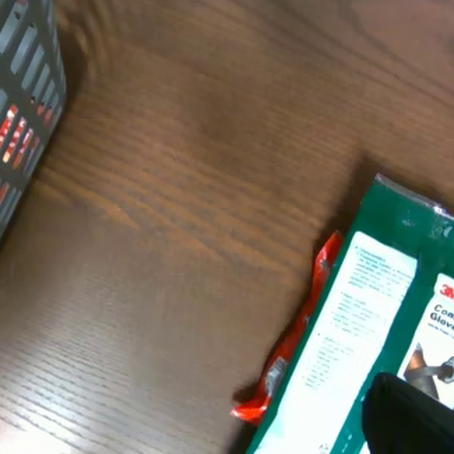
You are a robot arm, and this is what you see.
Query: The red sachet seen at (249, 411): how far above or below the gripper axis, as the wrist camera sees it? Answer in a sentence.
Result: Looking through the wrist camera, the vertical separation between the gripper's forward line and the red sachet seen at (249, 411) is 20.5 cm down.
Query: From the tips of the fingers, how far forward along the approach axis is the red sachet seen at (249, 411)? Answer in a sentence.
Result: Only counting the approach direction, the red sachet seen at (249, 411) is forward of the fingertip plane by 18.5 cm.
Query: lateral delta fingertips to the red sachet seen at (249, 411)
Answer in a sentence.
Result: The lateral offset of the red sachet seen at (249, 411) from the gripper fingertips is 5.7 cm right.
